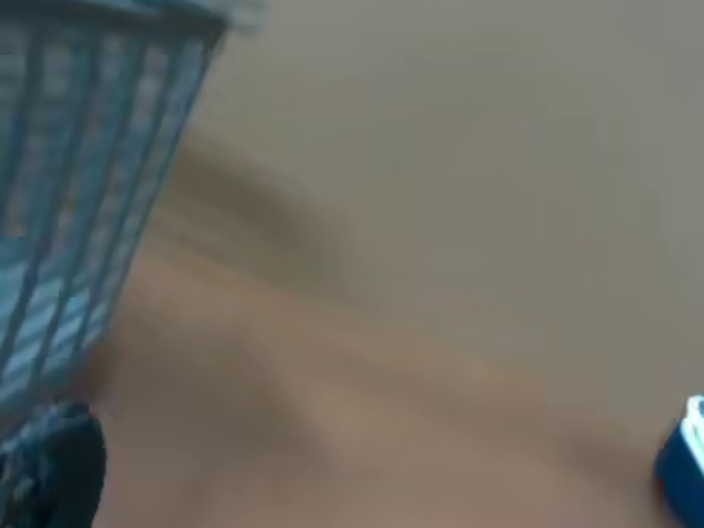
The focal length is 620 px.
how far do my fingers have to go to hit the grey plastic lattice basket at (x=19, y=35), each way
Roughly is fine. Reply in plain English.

You'd move 0.14 metres to the left, 0.04 metres up and 0.14 metres forward.

